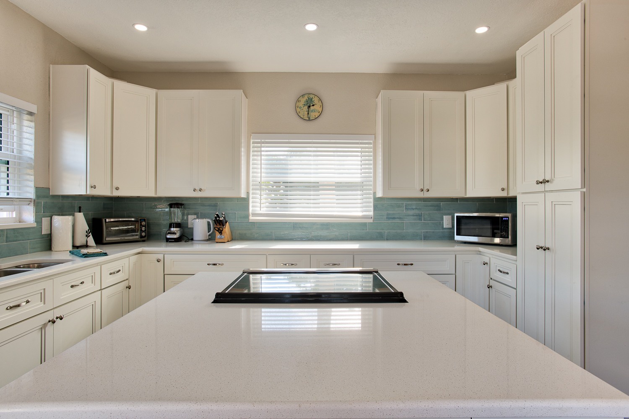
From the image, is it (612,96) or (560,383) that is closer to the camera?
(560,383)

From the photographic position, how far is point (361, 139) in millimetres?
3340

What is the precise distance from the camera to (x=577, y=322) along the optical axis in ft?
5.79

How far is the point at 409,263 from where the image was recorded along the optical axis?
110 inches

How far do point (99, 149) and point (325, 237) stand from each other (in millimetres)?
2146

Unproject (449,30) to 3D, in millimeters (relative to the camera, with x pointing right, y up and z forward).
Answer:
(1064, 1410, 2545)

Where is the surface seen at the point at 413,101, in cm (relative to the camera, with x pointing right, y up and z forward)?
(94, 102, 307)

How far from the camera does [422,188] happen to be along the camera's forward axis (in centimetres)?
307

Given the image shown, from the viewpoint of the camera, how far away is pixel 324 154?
3.36 m

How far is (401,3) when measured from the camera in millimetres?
2213

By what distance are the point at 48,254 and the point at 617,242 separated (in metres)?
3.55

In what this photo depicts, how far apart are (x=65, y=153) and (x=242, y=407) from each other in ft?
9.16

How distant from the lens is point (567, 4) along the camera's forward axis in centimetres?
224

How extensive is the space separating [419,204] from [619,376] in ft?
6.58

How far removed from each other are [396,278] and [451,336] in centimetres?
70

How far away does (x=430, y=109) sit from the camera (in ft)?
10.1

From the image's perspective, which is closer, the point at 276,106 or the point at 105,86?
the point at 105,86

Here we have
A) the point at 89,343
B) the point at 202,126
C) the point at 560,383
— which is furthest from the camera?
the point at 202,126

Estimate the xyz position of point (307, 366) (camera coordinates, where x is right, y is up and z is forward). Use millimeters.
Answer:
(-15, -342, 705)

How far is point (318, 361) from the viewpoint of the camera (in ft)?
2.39

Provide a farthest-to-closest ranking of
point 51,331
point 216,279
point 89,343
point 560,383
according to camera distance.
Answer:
point 51,331
point 216,279
point 89,343
point 560,383

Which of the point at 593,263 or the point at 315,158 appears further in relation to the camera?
the point at 315,158

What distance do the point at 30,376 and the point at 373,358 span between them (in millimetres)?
735
